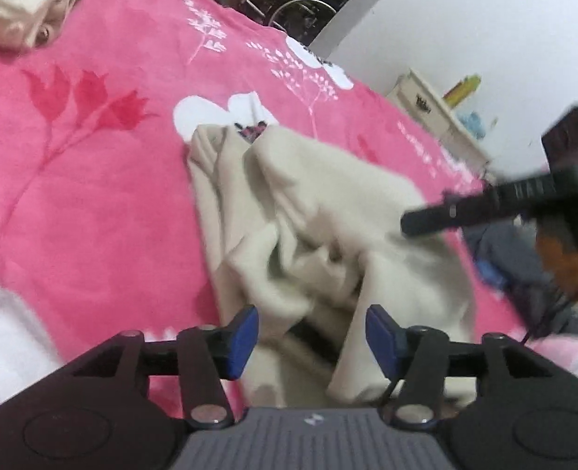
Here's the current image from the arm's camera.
- quick check: point 127,215 or point 359,61 closer to cam?
- Point 127,215
- Camera distance of point 290,23 in m?
- 1.91 m
- Can you tell me whether point 97,108 or point 298,17 is closer to the camera?
- Point 97,108
- Camera-to-point 164,110 range in m?
- 0.33 m
- Taking depth into account, what's the distance between point 127,215 and point 290,23 in m?
- 2.14 m
- So is point 532,162 further from the camera than 0.7 m, would you say?
- Yes
